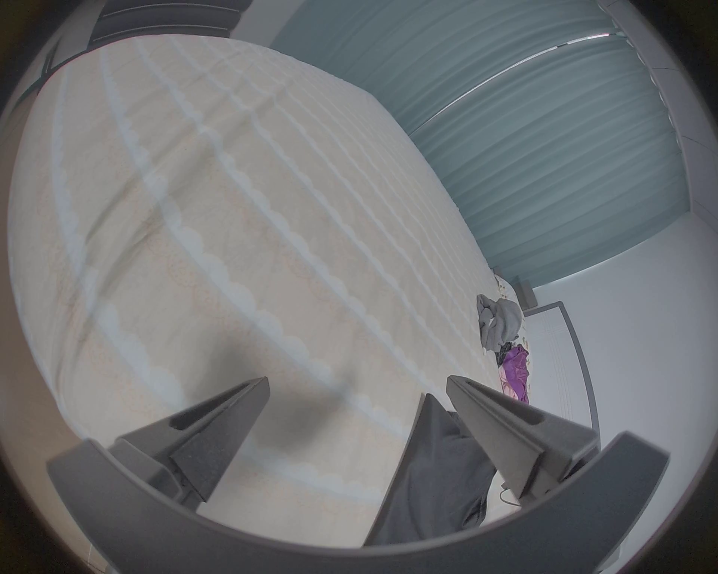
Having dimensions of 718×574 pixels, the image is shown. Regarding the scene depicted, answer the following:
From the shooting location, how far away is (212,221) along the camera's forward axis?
0.416ft

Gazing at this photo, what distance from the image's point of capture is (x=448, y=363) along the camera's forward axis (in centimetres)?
31.1

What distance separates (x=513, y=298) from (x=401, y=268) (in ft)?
4.139

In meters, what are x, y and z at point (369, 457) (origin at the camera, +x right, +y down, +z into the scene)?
(0.010, 0.163, 0.148)

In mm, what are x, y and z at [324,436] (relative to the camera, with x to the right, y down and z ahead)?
(-27, 120, 131)

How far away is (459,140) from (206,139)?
1.527 meters

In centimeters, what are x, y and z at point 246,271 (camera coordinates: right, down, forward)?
(-8.6, -1.2, 13.6)

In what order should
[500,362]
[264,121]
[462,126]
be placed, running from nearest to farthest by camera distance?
[264,121]
[500,362]
[462,126]

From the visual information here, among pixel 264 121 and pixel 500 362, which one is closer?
pixel 264 121

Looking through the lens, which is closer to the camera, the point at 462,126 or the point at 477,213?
the point at 462,126

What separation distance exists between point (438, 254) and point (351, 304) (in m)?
0.339

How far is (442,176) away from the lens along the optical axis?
1261 millimetres

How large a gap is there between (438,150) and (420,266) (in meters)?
1.326

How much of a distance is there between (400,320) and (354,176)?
244 mm

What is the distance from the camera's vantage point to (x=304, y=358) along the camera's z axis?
0.146 metres

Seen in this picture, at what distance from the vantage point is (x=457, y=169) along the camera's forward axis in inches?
46.49

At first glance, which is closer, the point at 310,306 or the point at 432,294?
the point at 310,306

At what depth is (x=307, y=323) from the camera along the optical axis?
0.522ft

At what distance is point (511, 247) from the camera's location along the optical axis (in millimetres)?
1335

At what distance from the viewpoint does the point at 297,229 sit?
0.185m

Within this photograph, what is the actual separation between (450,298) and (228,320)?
0.412 m

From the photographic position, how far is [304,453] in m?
0.115

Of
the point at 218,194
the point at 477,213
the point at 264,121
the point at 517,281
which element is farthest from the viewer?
the point at 517,281
